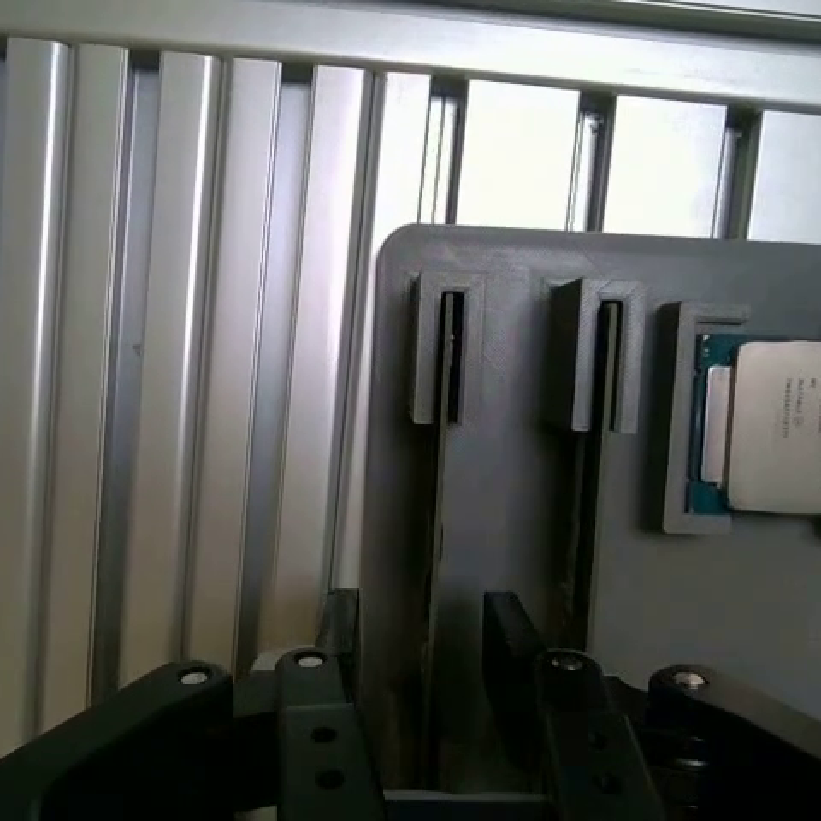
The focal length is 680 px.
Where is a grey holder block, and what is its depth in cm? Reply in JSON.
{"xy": [683, 320], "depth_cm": 16.3}
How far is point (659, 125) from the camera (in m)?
0.18
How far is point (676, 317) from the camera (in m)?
0.17
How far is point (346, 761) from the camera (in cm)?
7.8
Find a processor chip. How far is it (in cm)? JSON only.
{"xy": [808, 406], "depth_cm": 16.2}
